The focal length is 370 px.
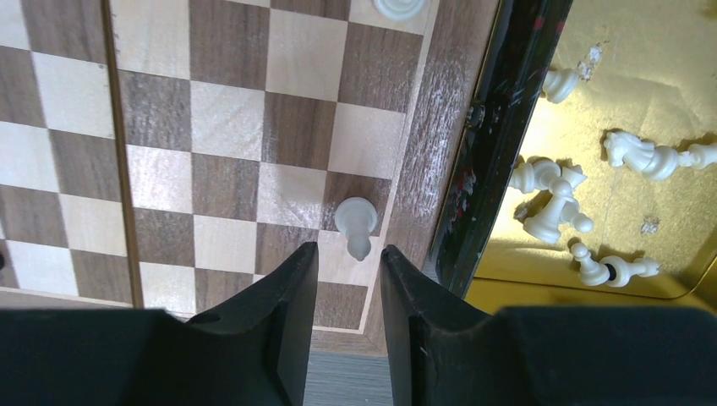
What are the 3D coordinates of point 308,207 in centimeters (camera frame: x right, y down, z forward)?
(-2.2, 0.0, 17.3)

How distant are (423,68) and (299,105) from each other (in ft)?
0.172

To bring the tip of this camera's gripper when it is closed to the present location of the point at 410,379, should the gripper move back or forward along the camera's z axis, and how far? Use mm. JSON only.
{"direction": "back", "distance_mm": 80}

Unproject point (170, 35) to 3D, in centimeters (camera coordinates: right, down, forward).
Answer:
(-7.0, -6.6, 13.9)

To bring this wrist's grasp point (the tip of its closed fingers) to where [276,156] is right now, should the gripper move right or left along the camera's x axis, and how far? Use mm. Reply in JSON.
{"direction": "left", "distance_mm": 31}

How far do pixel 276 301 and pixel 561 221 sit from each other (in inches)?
6.60

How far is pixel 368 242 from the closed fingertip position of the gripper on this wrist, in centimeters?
1.1

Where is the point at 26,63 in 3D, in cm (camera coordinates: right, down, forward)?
(-12.9, -5.7, 14.3)

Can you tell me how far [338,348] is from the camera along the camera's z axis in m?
0.212

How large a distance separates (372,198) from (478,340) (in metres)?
0.132

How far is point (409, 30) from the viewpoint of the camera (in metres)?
0.141

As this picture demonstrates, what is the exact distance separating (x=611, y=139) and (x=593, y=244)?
6.5cm

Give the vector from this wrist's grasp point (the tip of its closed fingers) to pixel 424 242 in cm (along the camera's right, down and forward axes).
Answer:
(3.8, -0.1, 3.4)

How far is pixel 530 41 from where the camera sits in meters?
0.127

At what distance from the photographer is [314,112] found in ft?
0.504

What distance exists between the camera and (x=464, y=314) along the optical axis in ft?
0.251

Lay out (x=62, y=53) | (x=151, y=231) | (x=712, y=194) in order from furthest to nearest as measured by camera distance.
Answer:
1. (x=712, y=194)
2. (x=151, y=231)
3. (x=62, y=53)

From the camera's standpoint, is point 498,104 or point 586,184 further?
point 586,184

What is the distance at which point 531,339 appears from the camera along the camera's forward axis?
32 millimetres

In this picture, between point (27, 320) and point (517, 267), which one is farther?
point (517, 267)

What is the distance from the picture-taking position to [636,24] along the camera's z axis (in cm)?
16.1

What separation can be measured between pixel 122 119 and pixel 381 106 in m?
0.109

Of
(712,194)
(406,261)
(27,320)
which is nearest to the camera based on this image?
(27,320)

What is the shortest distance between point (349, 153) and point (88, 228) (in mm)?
132

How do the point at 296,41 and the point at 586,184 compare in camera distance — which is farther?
the point at 586,184

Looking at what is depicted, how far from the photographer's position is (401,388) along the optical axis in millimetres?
83

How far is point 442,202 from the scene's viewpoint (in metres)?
0.174
